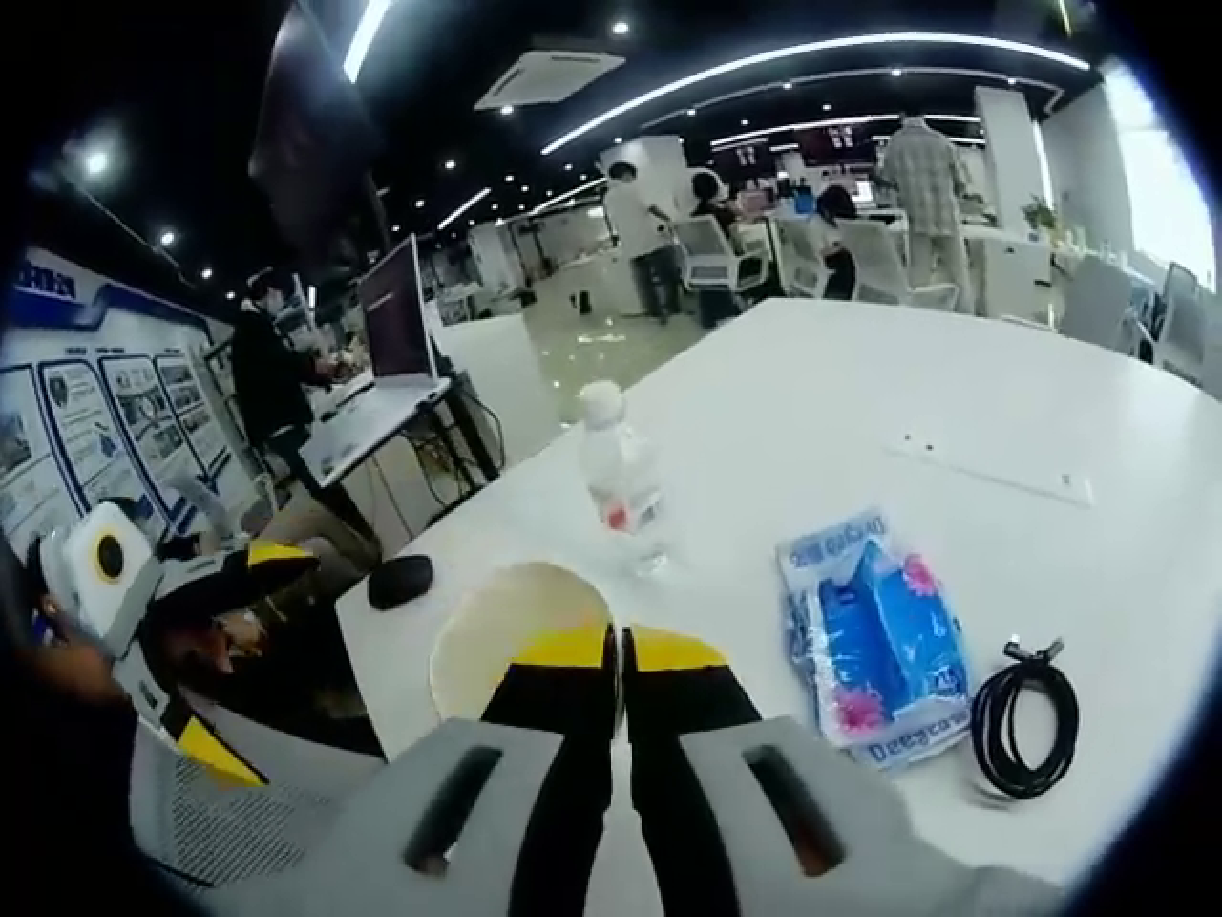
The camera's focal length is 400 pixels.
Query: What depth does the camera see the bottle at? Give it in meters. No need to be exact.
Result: 0.3
